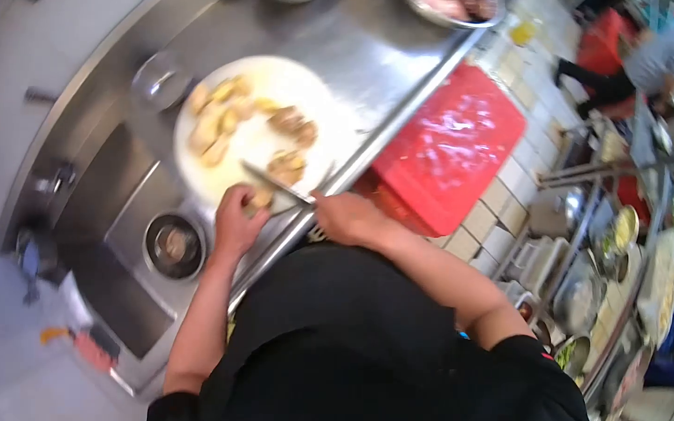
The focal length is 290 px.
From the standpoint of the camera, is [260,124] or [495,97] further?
[495,97]

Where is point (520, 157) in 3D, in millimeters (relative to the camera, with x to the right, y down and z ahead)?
(1215, -325, 1600)

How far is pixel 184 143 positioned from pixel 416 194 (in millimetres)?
730

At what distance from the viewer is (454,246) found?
4.985ft

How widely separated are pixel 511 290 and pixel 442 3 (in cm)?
131.5

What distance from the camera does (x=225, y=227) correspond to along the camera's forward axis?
478mm

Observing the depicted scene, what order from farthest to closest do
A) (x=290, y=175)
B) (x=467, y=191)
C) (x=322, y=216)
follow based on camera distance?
(x=467, y=191) > (x=290, y=175) > (x=322, y=216)

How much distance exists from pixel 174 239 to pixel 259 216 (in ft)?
2.062

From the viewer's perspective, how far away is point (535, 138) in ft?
5.303

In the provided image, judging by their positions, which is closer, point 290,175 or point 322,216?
point 322,216

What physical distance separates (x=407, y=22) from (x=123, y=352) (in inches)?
54.08

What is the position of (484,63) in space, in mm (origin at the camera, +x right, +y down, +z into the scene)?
(1073, -1033, 1669)

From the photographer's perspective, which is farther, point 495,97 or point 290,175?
point 495,97

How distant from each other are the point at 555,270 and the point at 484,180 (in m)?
0.616

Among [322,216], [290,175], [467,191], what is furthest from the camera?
[467,191]

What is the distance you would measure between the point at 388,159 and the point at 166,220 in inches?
32.25

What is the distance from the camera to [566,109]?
160.0cm

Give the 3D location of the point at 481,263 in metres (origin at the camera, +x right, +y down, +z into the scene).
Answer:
(0.837, 0.322, 1.515)

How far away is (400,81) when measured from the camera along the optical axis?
0.836 meters

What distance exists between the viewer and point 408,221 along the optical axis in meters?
1.059

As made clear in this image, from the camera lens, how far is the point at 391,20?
753 millimetres

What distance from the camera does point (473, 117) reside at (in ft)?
3.234

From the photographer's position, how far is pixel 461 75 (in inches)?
38.56
